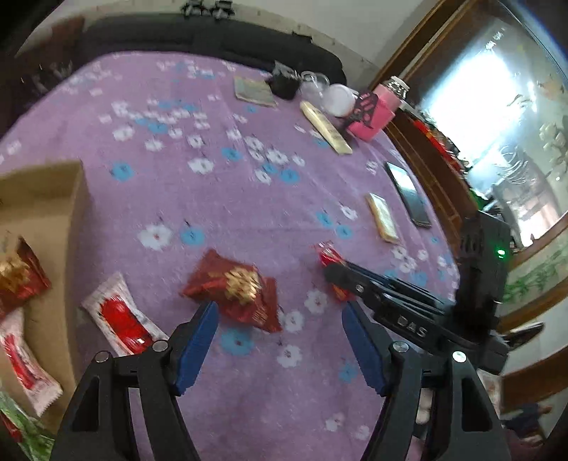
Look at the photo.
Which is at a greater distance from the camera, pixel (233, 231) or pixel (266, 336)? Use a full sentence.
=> Between pixel (233, 231) and pixel (266, 336), the object deeper in the scene is pixel (233, 231).
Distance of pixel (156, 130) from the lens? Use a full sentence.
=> The distance from the camera to pixel (156, 130) comes out to 20.6 centimeters.
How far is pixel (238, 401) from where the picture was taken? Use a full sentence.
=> Relative to the camera, pixel (238, 401) sits at a depth of 12.2 centimeters.
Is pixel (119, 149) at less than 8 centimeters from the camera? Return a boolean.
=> False
